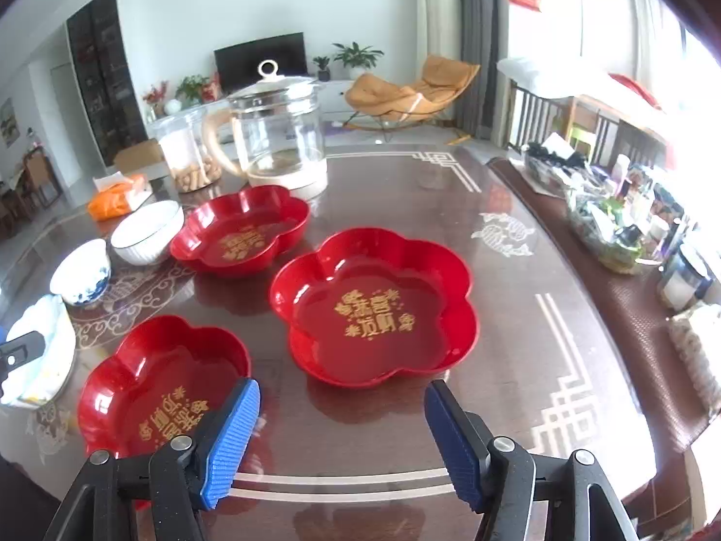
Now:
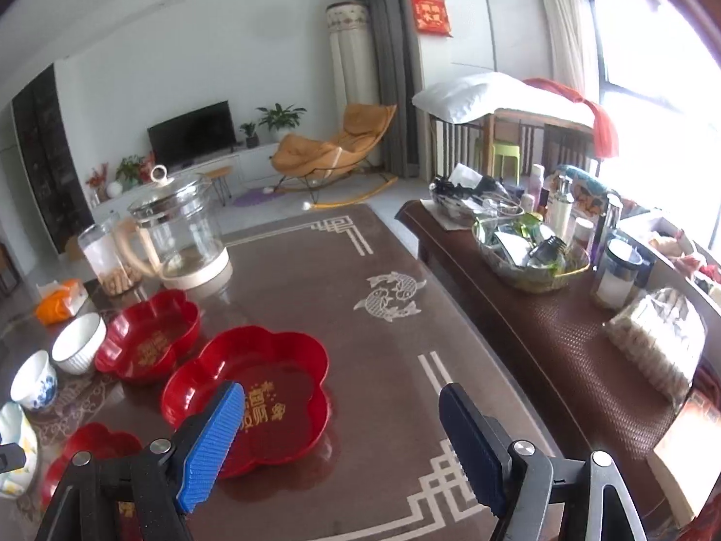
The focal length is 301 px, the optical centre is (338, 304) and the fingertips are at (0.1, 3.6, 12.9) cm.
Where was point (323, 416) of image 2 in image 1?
[469, 330]
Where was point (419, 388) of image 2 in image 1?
[539, 324]
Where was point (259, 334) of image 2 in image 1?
[389, 237]
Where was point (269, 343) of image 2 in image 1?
[399, 249]
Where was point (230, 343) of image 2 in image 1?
[353, 242]
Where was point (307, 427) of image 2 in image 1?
[443, 342]
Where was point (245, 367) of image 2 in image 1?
[366, 271]
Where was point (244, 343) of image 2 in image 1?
[370, 245]
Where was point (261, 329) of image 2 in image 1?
[391, 233]
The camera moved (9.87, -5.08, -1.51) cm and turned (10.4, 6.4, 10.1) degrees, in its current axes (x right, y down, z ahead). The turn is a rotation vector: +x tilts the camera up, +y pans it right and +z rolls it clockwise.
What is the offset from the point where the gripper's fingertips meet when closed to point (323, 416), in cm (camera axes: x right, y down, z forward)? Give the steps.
Match in image 1: (469, 330)
Lens distortion: too large to triangulate
Depth by eye ≈ 25.1 cm
Right of the camera ≈ -1.3 cm
Down from the camera ≈ 9.8 cm
Offset = (right, down, depth) - fingertips = (-1.3, 9.8, 25.1) - (0.1, 3.6, 12.9) = (-1.4, 6.2, 12.2) cm
Between the fingers? no
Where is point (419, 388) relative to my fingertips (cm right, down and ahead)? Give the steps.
Match in image 1: (539, 324)
Lens distortion: too large to triangulate
Depth by eye ≈ 29.2 cm
Right of the camera ≈ 8.3 cm
Down from the camera ≈ 8.6 cm
Offset = (right, down, depth) - fingertips = (8.3, 8.6, 29.2) - (0.1, 3.6, 12.9) = (8.2, 5.0, 16.3) cm
Between the fingers? no
